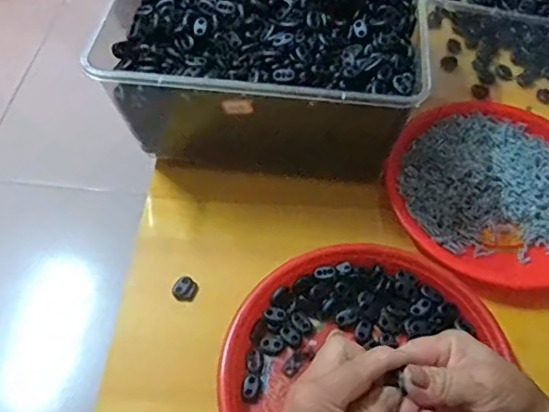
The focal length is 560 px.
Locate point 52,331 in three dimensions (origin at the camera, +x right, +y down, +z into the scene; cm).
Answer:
(-44.0, 25.0, 114.9)

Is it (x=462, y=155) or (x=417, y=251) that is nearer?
(x=417, y=251)

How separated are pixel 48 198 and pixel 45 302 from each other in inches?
9.64

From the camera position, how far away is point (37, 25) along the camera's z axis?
182.9cm

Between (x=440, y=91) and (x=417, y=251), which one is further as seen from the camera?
(x=440, y=91)

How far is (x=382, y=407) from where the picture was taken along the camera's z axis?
0.351 metres

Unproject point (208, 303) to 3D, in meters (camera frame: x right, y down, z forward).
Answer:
(-0.060, 0.089, 0.516)

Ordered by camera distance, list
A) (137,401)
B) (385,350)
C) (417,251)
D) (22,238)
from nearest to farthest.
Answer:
(385,350), (137,401), (417,251), (22,238)

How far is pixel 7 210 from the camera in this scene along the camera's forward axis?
1271 mm

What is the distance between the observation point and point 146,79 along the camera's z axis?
47.8 cm

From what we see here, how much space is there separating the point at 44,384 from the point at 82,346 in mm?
94

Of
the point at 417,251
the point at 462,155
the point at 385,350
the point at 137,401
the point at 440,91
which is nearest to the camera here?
the point at 385,350

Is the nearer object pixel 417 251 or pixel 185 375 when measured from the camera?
pixel 185 375

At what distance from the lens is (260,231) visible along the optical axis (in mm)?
554

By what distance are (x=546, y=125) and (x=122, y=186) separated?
101.0cm

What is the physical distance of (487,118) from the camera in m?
0.625

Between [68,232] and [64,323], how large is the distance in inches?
9.12

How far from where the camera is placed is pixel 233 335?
18.84 inches

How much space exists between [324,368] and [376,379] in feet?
0.116

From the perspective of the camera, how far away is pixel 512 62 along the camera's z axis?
2.312ft

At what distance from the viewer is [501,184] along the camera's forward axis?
22.55 inches

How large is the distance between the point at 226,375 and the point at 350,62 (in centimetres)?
29.4

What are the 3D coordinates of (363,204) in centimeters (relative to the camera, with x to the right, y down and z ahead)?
(9.1, -0.1, 56.8)
